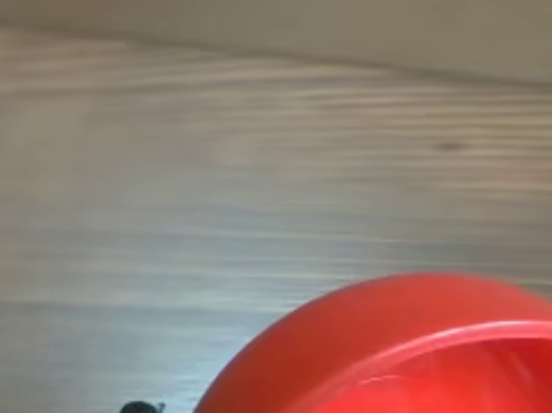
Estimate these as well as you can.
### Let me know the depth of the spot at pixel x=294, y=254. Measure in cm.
42.8

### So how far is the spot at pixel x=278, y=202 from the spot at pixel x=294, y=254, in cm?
3.1

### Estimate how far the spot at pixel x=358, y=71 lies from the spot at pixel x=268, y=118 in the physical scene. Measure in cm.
7.1

